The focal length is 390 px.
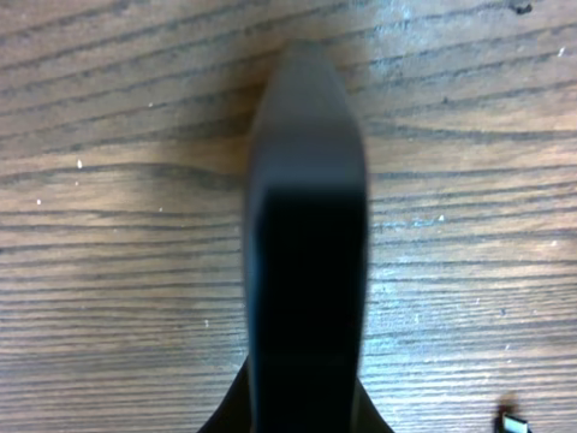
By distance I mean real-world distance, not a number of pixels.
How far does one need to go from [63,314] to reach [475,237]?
0.14 meters

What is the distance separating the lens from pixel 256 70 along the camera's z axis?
0.10 m

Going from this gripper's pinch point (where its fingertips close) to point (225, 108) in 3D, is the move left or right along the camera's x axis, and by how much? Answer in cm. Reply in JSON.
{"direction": "left", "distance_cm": 2.1}

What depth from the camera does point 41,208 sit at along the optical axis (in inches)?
4.90

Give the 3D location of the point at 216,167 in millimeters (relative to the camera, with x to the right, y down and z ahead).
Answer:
(-21, -14, 115)

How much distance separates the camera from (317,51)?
10.1 centimetres

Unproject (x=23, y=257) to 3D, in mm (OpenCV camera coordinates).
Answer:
(-87, 14, 132)

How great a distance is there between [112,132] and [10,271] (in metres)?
0.06

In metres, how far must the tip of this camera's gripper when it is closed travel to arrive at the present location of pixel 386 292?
0.04

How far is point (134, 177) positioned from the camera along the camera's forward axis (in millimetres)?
118

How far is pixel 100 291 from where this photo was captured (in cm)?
13.5

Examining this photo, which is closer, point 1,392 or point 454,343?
point 454,343

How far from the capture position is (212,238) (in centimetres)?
12.4

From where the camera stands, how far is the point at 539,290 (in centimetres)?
12.3

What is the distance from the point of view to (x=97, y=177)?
11.9 centimetres

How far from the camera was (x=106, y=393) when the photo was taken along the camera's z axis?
15.4cm

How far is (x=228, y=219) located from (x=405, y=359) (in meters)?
0.08

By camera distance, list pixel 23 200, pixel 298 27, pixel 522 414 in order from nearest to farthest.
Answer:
pixel 298 27 → pixel 23 200 → pixel 522 414

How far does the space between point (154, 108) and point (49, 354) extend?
103 millimetres

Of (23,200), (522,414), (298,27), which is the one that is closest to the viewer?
(298,27)

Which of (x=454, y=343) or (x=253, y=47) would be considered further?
(x=454, y=343)

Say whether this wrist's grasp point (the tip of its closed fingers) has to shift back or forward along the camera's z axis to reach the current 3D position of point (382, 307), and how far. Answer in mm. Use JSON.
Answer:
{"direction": "forward", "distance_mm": 35}

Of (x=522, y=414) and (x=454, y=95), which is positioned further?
(x=522, y=414)

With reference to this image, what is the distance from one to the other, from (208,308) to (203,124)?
0.06 meters

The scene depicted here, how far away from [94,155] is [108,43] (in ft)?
0.10

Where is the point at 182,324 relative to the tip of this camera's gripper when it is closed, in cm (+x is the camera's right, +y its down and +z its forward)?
(-4.1, 0.4, 4.3)

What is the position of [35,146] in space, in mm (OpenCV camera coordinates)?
(-74, -21, 117)
